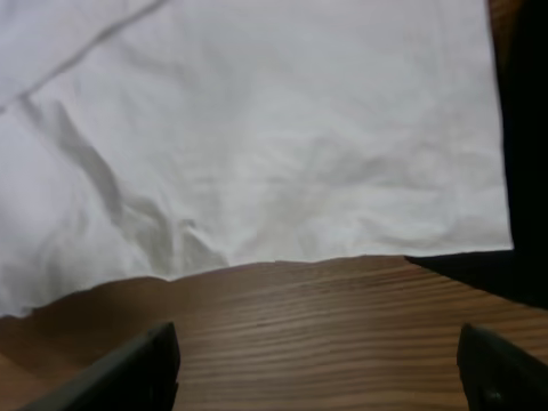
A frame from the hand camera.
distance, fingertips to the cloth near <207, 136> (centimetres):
17.9
